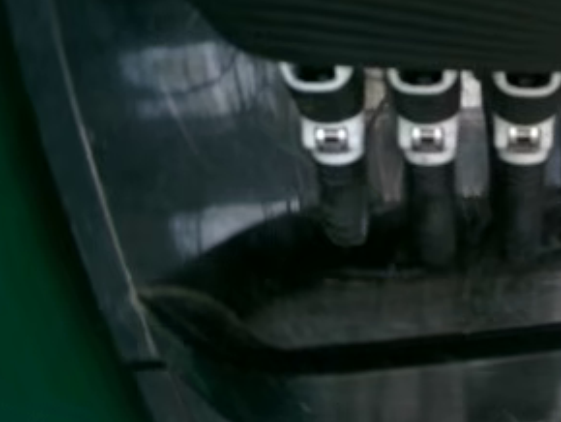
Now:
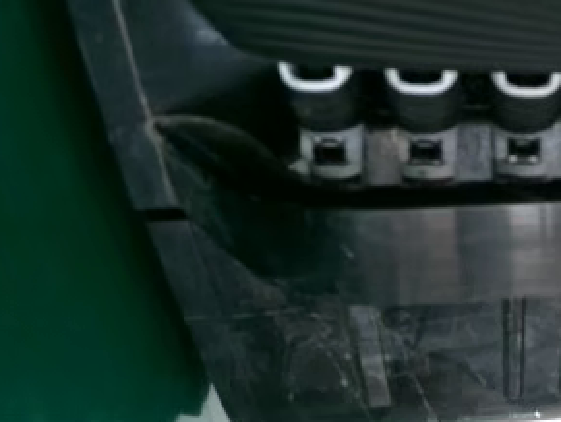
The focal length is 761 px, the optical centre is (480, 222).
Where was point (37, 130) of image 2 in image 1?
[37, 298]
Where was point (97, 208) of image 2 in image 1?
[87, 354]
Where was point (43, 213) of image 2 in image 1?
[46, 367]
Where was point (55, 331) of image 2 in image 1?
out of view
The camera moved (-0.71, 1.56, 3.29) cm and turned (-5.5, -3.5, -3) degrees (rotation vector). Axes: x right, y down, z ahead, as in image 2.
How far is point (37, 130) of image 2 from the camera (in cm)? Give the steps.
Same point in image 1: (37, 298)
Lens distortion: too large to triangulate
Depth by eye ≈ 13.7 cm
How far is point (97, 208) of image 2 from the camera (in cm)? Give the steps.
Same point in image 1: (87, 354)
Lens distortion: too large to triangulate
Depth by eye ≈ 16.4 cm
